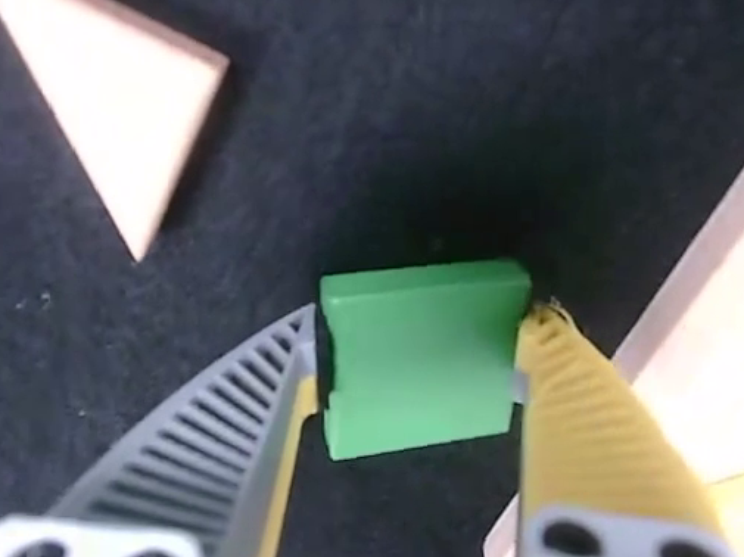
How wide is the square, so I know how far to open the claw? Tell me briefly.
The width across the square works out to 1.3 inches.
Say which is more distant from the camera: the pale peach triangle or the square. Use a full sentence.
From the camera's viewpoint, the farther of the pale peach triangle and the square is the square.
